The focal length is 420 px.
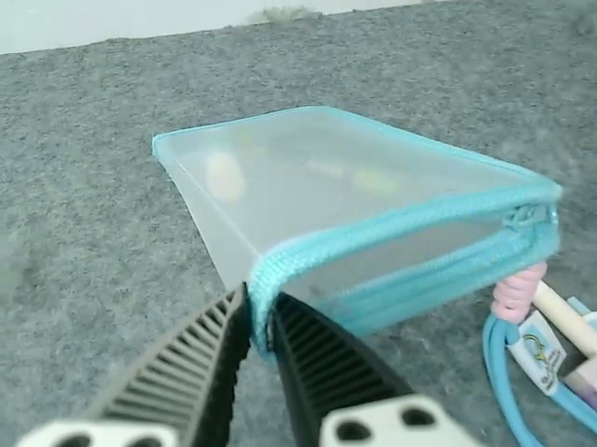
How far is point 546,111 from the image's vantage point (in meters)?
0.323

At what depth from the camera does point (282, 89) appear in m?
0.356

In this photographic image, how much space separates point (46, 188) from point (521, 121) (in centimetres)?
34.7

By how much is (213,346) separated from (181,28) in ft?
1.321

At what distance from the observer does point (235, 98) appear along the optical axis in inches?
13.83

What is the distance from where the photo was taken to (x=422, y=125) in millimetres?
320

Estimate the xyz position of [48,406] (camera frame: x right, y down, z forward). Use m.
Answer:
(-0.119, 0.088, 0.202)

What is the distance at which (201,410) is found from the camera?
0.081m

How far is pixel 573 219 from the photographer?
0.256 metres

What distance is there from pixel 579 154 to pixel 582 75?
103mm

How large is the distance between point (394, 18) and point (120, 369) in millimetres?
396

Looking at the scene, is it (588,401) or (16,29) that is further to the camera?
(16,29)

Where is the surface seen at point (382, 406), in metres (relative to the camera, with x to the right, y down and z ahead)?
(0.016, 0.034, 0.078)

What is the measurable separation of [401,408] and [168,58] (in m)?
0.394

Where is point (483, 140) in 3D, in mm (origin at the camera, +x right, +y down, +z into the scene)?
(136, -61, 307)

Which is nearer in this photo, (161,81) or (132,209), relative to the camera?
(132,209)

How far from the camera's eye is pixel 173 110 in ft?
1.130

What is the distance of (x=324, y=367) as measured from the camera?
0.094 meters

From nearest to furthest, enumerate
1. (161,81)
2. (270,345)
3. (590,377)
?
(270,345)
(590,377)
(161,81)

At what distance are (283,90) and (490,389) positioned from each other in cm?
26.7

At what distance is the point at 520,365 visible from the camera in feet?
0.651

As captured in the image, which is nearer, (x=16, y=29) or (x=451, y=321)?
(x=451, y=321)

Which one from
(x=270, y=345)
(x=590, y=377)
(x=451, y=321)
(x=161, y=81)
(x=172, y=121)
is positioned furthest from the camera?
(x=161, y=81)
